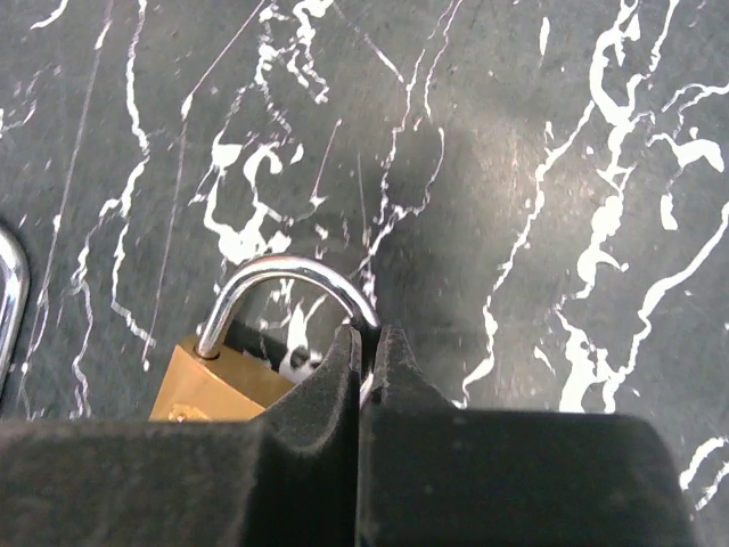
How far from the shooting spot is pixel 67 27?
16.6 cm

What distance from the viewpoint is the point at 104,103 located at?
16.9cm

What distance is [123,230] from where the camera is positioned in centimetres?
17.8

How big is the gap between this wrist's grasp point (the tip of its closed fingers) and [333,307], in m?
0.030

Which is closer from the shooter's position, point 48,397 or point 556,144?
point 556,144

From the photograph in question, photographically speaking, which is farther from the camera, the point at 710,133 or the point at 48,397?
the point at 48,397

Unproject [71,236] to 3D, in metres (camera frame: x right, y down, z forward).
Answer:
(-0.103, -0.013, 0.181)

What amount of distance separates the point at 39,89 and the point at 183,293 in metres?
0.082

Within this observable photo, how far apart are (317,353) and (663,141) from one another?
0.136 metres

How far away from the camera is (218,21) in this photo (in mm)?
159

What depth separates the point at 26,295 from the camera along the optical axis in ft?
0.609

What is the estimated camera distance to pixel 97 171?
17.5 centimetres

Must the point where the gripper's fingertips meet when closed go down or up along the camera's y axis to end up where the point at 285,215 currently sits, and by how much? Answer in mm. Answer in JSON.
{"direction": "up", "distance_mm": 39}

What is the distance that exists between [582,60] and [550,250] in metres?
0.060

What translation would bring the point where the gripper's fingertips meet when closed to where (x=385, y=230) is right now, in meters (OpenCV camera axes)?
(0.004, -0.034, 0.018)

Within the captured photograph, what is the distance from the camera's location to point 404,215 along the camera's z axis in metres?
0.165

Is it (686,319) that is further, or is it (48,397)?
(48,397)

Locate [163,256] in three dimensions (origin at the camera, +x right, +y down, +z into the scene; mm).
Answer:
(-70, -6, 178)

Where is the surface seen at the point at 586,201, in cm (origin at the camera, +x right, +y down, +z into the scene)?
(7.3, -2.4, 15.7)

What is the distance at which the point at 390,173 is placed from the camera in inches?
6.41

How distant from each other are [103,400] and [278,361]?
71 millimetres

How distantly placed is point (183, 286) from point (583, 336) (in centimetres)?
14.2

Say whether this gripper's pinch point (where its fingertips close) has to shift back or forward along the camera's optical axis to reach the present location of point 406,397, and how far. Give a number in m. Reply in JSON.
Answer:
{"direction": "back", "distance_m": 0.061}

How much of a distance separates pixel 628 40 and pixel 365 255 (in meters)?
0.106

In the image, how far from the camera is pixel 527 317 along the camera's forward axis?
0.167 metres
